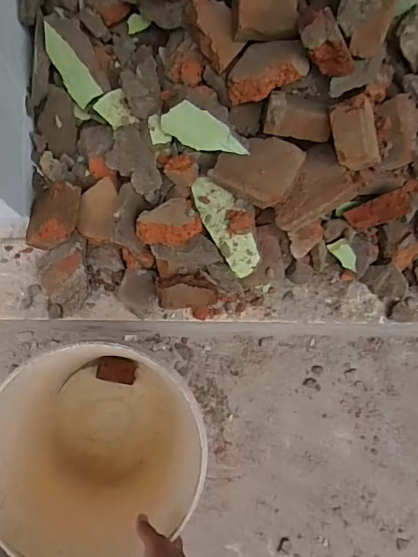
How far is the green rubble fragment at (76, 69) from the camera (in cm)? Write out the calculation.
Endpoints: (43, 20), (94, 99)
Physical span: about 16.7 cm
Span in pixels = sqrt((94 - 43)^2 + (99 - 20)^2) = 94 px
Focal length: about 440 px
Depth = focal length * physical span / span in pixels = 440 * 16.7 / 94 = 78.2 cm
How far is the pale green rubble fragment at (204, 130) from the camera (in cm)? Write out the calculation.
Endpoints: (171, 108), (245, 154)
Physical span: about 14.3 cm
Span in pixels = sqrt((245 - 171)^2 + (154 - 108)^2) = 87 px
Depth = focal length * physical span / span in pixels = 440 * 14.3 / 87 = 72.3 cm
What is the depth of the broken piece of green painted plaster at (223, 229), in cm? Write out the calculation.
Endpoints: (198, 177), (255, 269)
Physical span: about 18.7 cm
Span in pixels = sqrt((255 - 198)^2 + (269 - 177)^2) = 108 px
Depth = focal length * physical span / span in pixels = 440 * 18.7 / 108 = 76.2 cm
